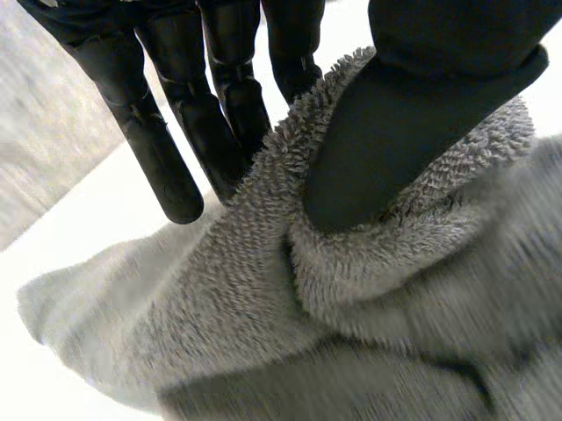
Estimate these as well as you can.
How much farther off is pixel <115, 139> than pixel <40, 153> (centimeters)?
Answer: 9.4
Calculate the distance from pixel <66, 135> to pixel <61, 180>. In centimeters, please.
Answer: 7.7
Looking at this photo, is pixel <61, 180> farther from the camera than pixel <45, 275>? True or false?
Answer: True
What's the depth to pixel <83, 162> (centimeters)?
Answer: 61.0
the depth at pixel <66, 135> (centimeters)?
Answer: 58.6
